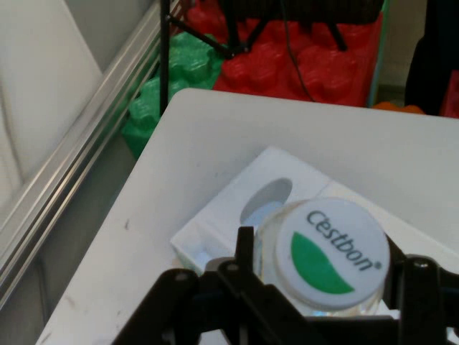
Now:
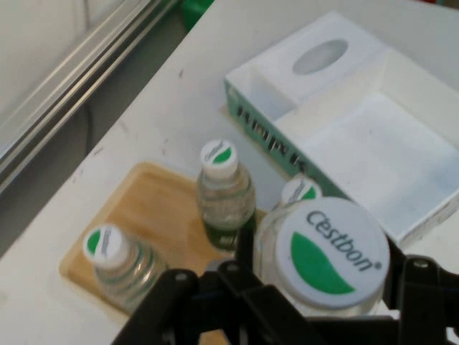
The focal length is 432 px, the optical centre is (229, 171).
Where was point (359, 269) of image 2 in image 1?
moved
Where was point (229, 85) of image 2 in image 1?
[176, 249]
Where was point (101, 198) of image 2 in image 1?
out of view
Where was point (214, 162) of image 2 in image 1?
out of view
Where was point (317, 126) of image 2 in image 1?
hidden
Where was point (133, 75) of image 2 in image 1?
[82, 209]
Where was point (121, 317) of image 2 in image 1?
out of view
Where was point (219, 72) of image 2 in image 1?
[167, 216]
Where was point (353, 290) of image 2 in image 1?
moved
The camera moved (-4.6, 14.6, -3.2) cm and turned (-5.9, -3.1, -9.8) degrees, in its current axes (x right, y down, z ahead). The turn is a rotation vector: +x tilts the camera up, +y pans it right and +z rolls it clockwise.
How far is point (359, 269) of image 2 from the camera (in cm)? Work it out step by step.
Same point in image 1: it moved, so can't triangulate
Depth by eye ≈ 14.5 cm
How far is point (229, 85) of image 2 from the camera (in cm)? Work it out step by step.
Same point in image 1: (176, 249)
Lens distortion: small
With the camera's turn undone = (176, 249) rotated by (5.9, 3.1, 9.8) degrees = (191, 196)
Parallax in y = 196 - 85 = 111 px
Pixels from centre = 196 - 171 = 25 px
Depth = (focal length × move down - pixels from centre × move ahead) / parallax = (432 × 14.6 - 25 × (-3.2)) / 111 = (6307.2 - (-80)) / 111 = 6387.2 / 111 = 57.5 cm
